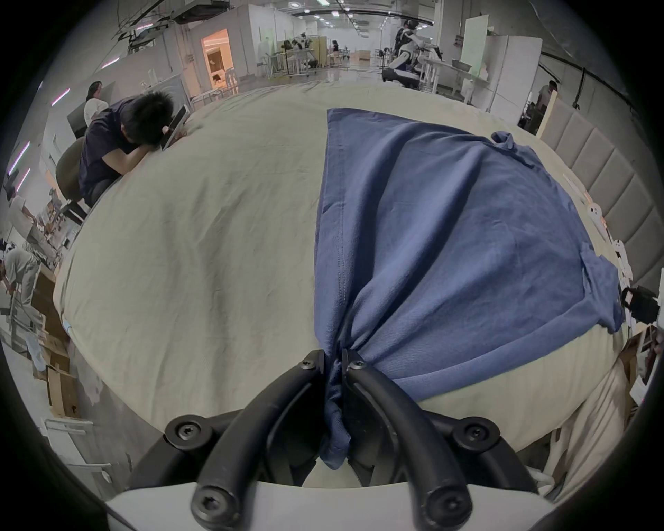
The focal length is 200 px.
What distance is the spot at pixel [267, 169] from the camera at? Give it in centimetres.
24
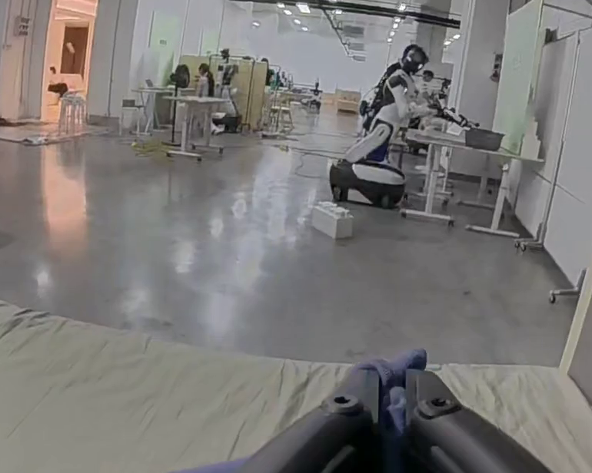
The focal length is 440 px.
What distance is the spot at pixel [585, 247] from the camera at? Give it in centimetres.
223
